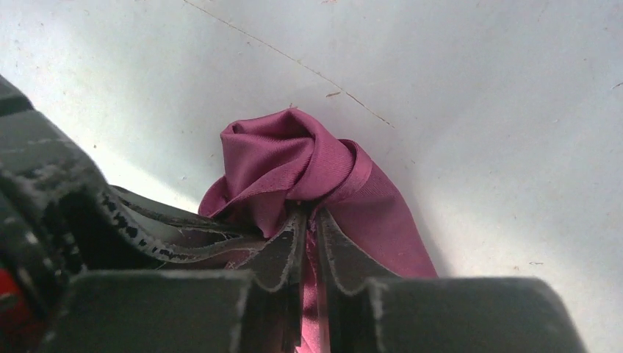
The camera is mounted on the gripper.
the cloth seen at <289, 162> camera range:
5.1 inches
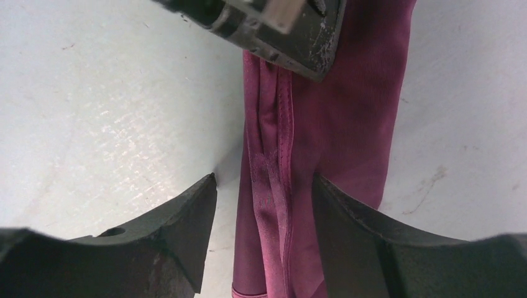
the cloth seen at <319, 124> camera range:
5.5 inches
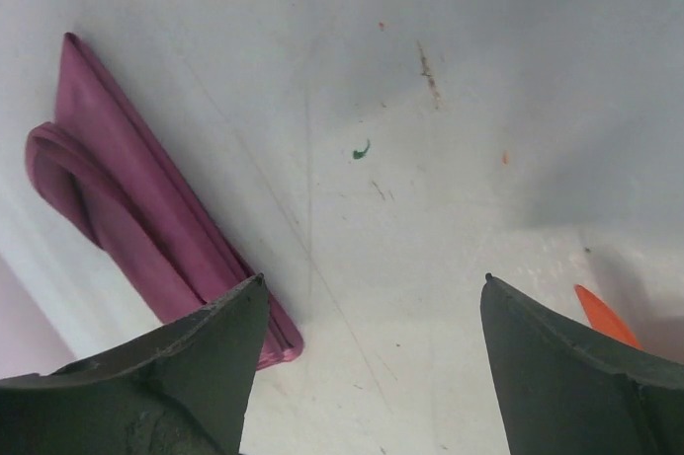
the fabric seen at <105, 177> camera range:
11.9 inches
